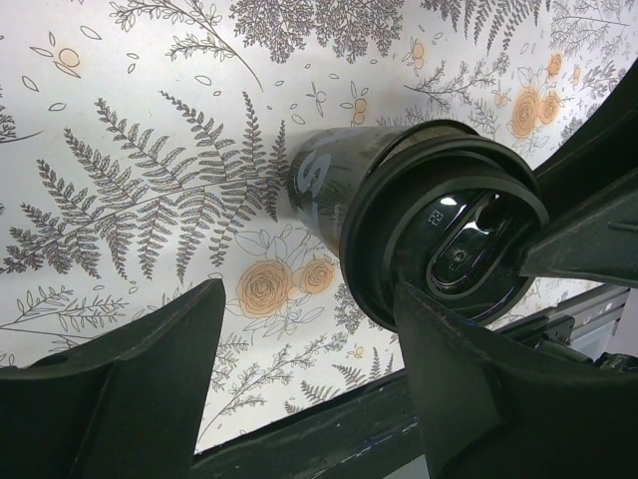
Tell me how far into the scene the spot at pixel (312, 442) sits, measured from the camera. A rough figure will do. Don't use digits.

three hundred thirty-three millimetres

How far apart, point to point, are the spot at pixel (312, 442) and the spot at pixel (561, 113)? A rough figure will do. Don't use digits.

three hundred ninety-eight millimetres

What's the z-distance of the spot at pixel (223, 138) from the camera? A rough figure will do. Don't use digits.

two hundred thirteen millimetres

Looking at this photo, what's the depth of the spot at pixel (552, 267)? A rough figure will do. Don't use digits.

one hundred fifty-two millimetres

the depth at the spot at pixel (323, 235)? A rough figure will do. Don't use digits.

one hundred ninety-four millimetres

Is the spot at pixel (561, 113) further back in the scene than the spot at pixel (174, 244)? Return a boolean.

true

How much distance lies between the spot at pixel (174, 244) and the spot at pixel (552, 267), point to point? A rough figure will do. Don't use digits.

one hundred eighty-two millimetres

